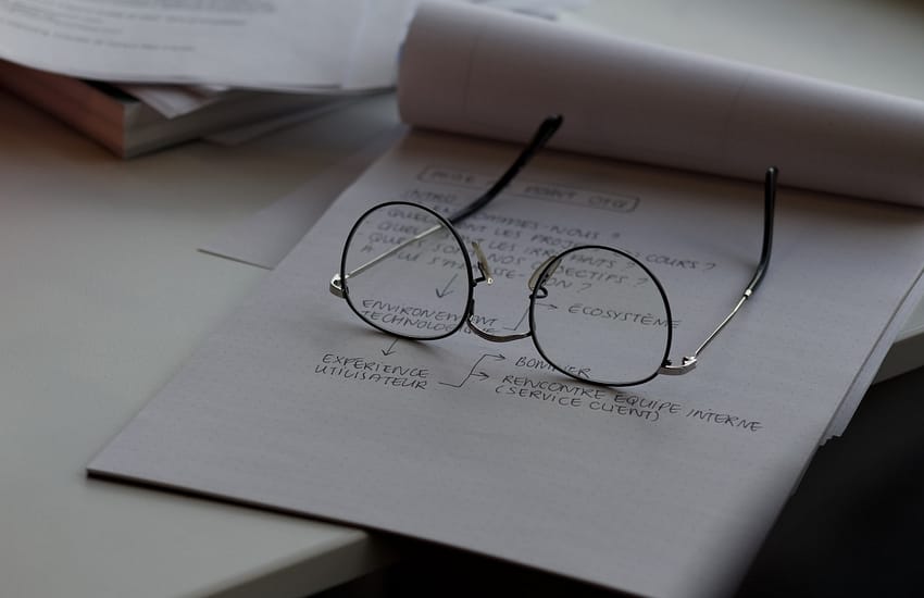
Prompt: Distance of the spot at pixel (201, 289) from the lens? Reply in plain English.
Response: From where the picture was taken, the spot at pixel (201, 289) is about 63.6 centimetres away.

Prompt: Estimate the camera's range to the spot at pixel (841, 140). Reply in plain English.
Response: The spot at pixel (841, 140) has a depth from the camera of 69.1 centimetres.

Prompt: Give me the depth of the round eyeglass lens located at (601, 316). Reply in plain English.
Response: Seen from the camera, the round eyeglass lens located at (601, 316) lies at a depth of 62.5 centimetres.

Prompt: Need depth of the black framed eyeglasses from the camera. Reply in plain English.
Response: The range from the camera to the black framed eyeglasses is 63.6 centimetres.

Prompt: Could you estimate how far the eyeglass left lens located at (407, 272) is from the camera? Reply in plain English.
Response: The distance from the camera to the eyeglass left lens located at (407, 272) comes out to 65.2 centimetres.

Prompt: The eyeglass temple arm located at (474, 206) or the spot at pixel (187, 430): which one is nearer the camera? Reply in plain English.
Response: Measured from the camera, the closer of the eyeglass temple arm located at (474, 206) and the spot at pixel (187, 430) is the spot at pixel (187, 430).

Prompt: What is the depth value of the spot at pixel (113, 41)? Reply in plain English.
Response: Relative to the camera, the spot at pixel (113, 41) sits at a depth of 73.4 centimetres.

